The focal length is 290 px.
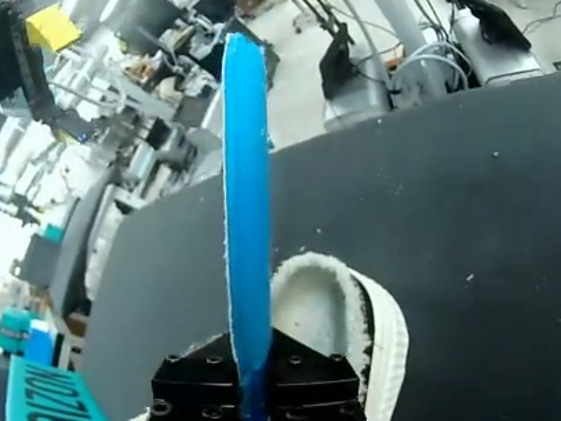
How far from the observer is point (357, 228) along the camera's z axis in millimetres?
190

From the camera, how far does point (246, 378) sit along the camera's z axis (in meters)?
0.078

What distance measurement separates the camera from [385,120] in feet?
0.702

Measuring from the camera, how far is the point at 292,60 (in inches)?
81.06

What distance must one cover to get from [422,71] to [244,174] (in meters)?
1.001

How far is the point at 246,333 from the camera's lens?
0.079 m

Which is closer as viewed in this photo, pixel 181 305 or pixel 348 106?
pixel 181 305

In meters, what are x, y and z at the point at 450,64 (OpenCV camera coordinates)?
(0.526, -0.449, 0.700)

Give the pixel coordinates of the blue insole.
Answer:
[246,233]

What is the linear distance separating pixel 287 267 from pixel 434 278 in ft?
0.268

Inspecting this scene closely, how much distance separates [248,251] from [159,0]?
2.159 m

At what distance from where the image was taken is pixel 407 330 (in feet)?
0.448

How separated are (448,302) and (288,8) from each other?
11.426 ft

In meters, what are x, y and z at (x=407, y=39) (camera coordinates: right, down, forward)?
(0.407, -0.537, 0.739)

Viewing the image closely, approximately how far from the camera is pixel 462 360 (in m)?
0.109

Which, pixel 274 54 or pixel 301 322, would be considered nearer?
pixel 301 322

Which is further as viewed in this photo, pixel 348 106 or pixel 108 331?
pixel 348 106

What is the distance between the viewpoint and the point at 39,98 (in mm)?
183
